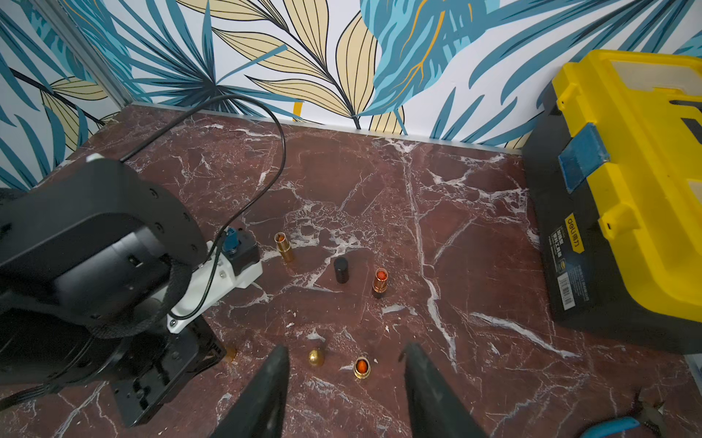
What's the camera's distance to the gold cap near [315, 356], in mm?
about 291 millimeters
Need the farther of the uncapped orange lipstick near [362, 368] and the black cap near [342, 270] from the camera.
the black cap
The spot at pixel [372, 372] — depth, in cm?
about 31.1 centimeters
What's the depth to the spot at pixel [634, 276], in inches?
about 8.6 inches
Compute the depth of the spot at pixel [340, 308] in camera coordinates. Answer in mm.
about 355 millimeters
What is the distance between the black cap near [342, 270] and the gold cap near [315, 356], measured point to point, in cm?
about 10.2 centimeters
